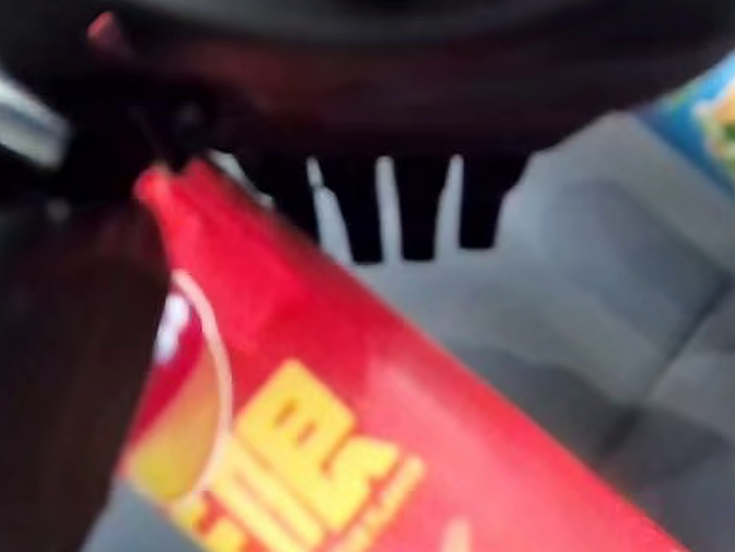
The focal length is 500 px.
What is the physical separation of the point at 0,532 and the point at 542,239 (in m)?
0.240

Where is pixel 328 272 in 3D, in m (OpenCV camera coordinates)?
(-0.007, -0.001, 0.097)

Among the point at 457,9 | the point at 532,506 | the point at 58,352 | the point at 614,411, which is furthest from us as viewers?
the point at 614,411

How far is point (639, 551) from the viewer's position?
98 millimetres

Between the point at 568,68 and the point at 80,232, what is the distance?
0.198 feet

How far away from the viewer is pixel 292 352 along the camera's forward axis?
0.302 feet

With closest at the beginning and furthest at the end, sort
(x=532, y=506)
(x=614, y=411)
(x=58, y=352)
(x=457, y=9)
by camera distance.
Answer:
(x=457, y=9) < (x=58, y=352) < (x=532, y=506) < (x=614, y=411)

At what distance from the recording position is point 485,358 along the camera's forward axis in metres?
0.242

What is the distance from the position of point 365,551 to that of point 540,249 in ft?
0.648

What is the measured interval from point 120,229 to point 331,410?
0.152 feet

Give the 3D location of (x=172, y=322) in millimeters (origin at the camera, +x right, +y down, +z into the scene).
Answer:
(-35, 8, 95)

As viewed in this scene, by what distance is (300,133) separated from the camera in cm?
6.6

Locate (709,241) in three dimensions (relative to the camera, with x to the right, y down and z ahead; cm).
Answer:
(18.2, -1.9, 25.4)

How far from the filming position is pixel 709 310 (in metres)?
0.237

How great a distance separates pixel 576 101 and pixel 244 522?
9.0cm

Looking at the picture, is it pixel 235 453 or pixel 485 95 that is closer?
pixel 485 95

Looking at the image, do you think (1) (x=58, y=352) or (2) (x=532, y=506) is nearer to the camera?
(1) (x=58, y=352)

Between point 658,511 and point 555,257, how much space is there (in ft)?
0.404

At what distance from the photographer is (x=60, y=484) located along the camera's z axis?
0.076m

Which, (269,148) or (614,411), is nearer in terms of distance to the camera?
(269,148)

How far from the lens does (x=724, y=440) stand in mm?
173

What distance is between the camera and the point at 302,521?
9.4 centimetres

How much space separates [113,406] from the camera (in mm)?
80
